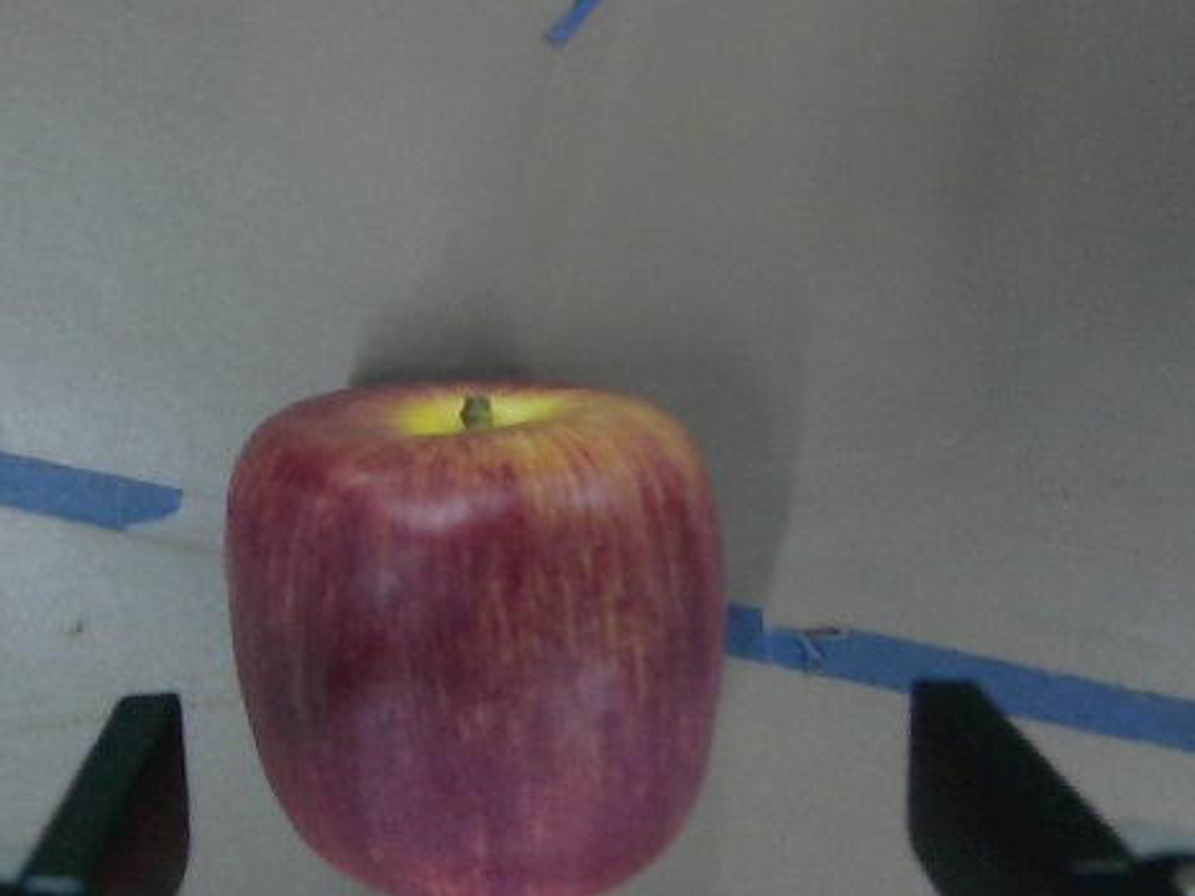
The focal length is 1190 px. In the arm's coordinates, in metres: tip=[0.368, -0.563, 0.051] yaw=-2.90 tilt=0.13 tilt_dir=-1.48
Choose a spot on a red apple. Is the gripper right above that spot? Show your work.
Red apple: pixel (477, 602)
Spot straight below the gripper: (538, 712)
Gap right in the picture ≈ -0.009 m
Gap up in the picture ≈ 0.019 m
Picture right, in the arm's axes = (cos(yaw), sin(yaw)) = (cos(-2.90), sin(-2.90)) = (-0.971, -0.239)
Picture up, in the arm's axes = (-sin(yaw), cos(yaw)) = (0.239, -0.971)
Move = gap right * picture right + gap up * picture up = -0.009 * (-0.971, -0.239) + 0.019 * (0.239, -0.971) = (0.013, -0.016) m
New position = tip + move = (0.368, -0.563) + (0.013, -0.016) = (0.381, -0.579) m
Distance to move = sqrt(0.013^2 + (-0.016)^2) = 0.021 m
Lined up (within 0.02 m)? 0.021 >= 0.02, so no
